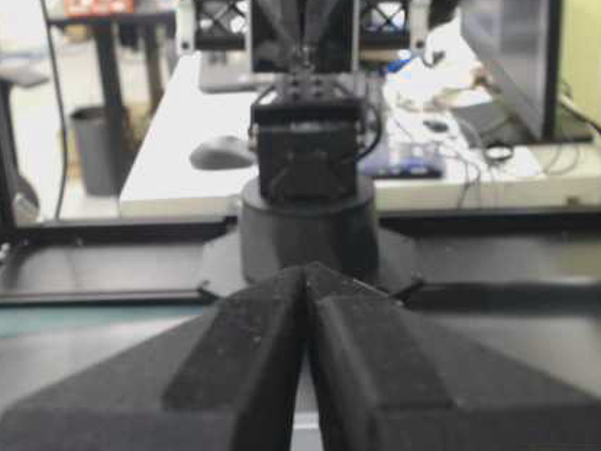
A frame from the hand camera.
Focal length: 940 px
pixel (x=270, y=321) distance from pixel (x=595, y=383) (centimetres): 58.4
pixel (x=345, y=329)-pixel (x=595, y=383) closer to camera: pixel (x=345, y=329)
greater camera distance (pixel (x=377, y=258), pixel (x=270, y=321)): pixel (x=377, y=258)
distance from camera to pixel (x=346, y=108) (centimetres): 65.9
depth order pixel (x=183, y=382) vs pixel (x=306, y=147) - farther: pixel (x=306, y=147)
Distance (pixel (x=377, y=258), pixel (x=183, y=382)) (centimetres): 65.4
